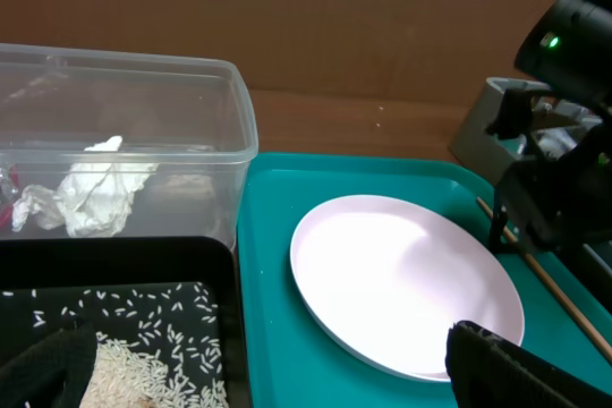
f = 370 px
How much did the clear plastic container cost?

I can't tell its price from a photo.

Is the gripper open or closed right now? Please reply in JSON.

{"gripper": "open"}

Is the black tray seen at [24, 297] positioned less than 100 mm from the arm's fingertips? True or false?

false

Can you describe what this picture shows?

A pale plate sits on a teal tray beside a clear plastic container holding crumpled white material and a black tray scattered with white rice-like grains, with black robotic parts at the edges.

